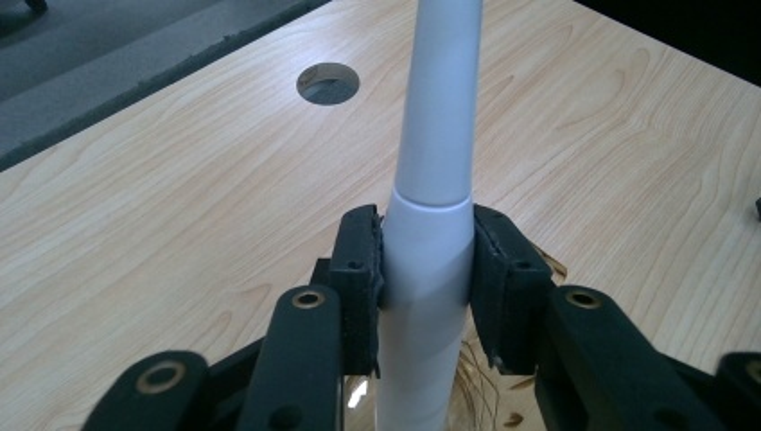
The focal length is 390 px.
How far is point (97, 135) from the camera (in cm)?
27.5
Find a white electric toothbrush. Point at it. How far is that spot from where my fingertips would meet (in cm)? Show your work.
Where the fingertips would meet: at (414, 241), depth ≈ 11.4 cm
White electric toothbrush: at (429, 214), depth ≈ 8.6 cm
Forward = object depth − fingertip depth = 8.6 − 11.4 = -2.8 cm
Right of the fingertips ≈ 0.1 cm
Down from the fingertips ≈ -0.8 cm
Total distance = √(forward² + right² + down²) = √((-2.8)² + 0.1² + (-0.8)²) = 2.9 cm
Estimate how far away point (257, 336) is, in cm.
20.6
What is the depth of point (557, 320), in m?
0.067
